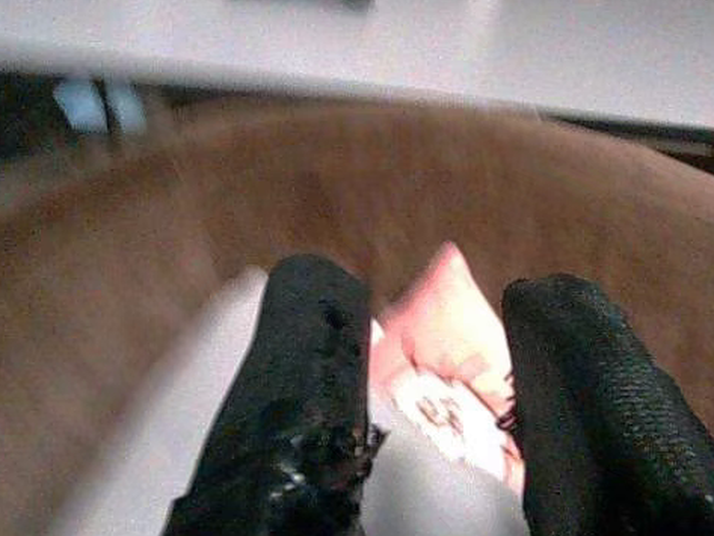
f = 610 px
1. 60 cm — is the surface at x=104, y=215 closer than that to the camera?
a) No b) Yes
b)
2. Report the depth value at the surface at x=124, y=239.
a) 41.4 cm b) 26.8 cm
a)
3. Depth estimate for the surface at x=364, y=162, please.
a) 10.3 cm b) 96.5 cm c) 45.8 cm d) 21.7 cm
c)
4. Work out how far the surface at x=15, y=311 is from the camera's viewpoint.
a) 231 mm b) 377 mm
b)
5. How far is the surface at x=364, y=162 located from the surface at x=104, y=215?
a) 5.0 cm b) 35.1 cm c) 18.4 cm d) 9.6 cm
c)
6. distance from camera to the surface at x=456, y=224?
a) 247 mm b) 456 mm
b)
